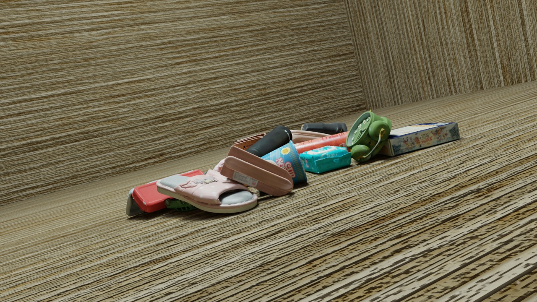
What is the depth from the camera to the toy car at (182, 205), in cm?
85.4
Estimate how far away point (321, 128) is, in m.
1.30
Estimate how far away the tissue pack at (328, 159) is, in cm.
95.4
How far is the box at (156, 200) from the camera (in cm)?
95.6
